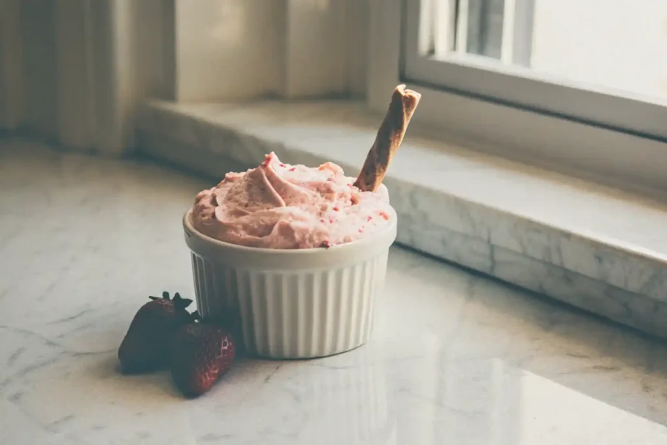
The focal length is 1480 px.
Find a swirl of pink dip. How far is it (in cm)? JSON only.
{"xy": [290, 208], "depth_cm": 62.7}
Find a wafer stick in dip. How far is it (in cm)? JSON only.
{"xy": [387, 138], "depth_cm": 65.4}
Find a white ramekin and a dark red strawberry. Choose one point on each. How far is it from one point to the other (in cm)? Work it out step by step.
White ramekin: at (290, 290), depth ≈ 62.7 cm
Dark red strawberry: at (153, 333), depth ≈ 62.7 cm
Difference in the image plane ≈ 6.1 cm
Depth difference = 62.7 − 62.7 = 0.0 cm
Distance = √(difference in the image plane² + depth difference²) = √(6.1² + 0.0²) = 6.1 cm
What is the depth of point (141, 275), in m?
0.735
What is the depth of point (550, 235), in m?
0.687
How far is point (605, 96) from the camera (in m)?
0.744
